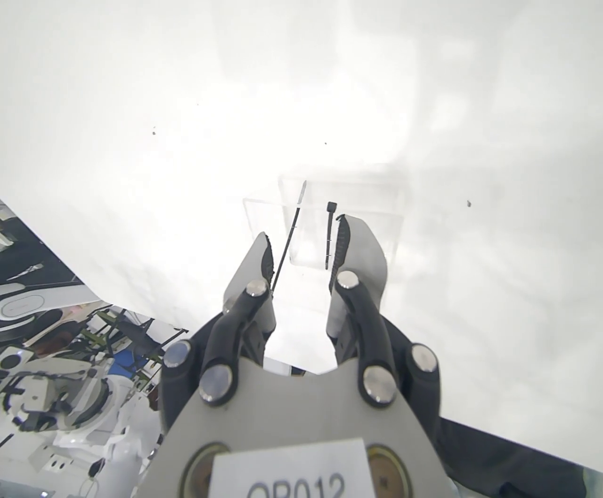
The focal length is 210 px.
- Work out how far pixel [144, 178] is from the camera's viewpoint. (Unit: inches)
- 8.7 inches.
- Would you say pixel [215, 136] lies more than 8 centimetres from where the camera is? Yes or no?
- Yes.
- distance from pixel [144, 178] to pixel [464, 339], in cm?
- 34.2 centimetres.
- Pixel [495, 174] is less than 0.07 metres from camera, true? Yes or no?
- No.
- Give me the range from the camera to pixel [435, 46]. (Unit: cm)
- 9.3 centimetres.
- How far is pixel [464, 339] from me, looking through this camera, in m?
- 0.177 metres.
